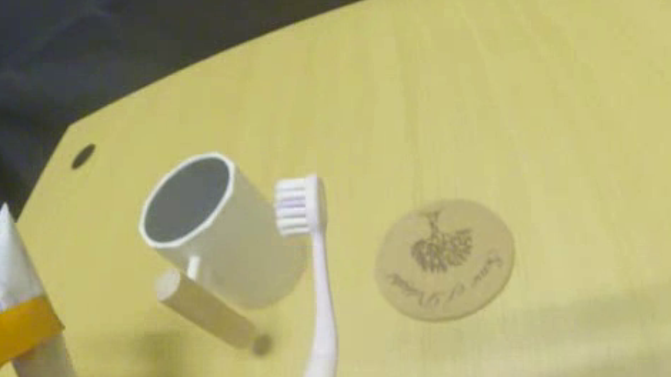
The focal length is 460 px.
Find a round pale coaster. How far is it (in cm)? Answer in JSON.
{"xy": [447, 249], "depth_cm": 30.2}
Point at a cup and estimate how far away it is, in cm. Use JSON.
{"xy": [243, 244], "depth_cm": 28.8}
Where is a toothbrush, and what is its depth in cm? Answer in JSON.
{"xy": [300, 192], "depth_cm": 16.3}
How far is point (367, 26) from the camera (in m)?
0.556
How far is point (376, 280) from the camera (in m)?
0.311
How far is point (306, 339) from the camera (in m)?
0.307
